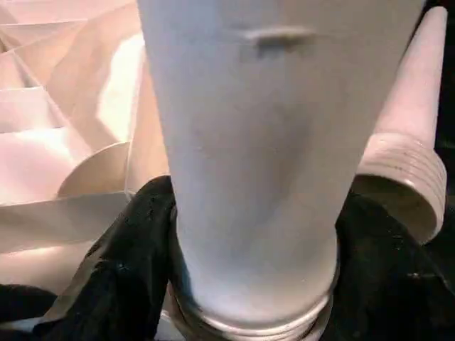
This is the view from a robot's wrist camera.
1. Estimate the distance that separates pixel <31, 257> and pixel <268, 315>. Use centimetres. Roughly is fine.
My estimate is 17 cm.
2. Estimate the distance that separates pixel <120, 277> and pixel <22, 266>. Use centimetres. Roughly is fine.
My estimate is 16 cm.
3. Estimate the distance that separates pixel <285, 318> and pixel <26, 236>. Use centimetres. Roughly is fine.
My estimate is 18 cm.
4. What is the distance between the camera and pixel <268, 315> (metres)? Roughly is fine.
It's 0.07 m away.
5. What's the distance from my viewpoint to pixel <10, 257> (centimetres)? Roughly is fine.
I'd estimate 18 cm.
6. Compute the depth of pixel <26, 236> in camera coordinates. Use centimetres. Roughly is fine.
18 cm, roughly.
